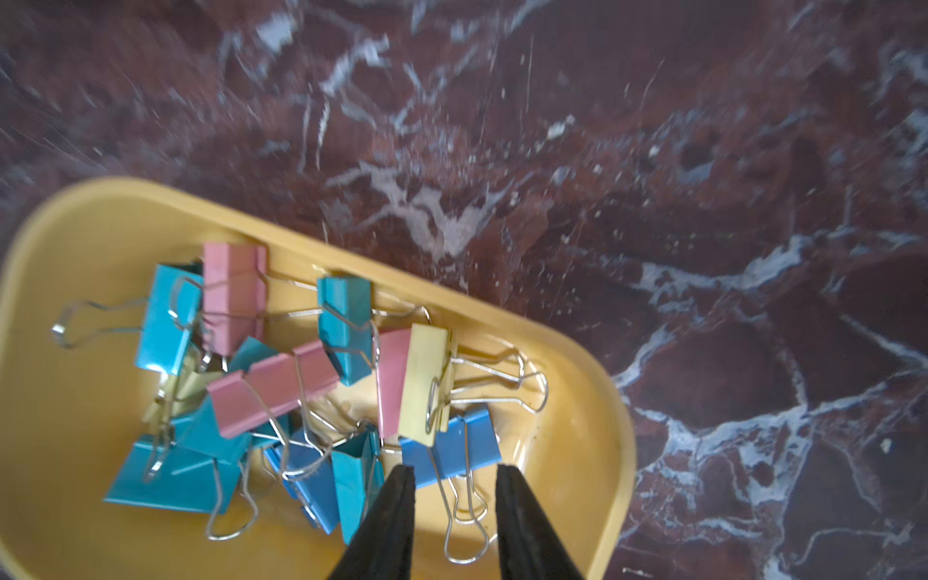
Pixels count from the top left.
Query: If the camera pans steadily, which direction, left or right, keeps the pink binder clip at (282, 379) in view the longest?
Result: left
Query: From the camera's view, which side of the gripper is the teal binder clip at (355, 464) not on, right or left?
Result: right
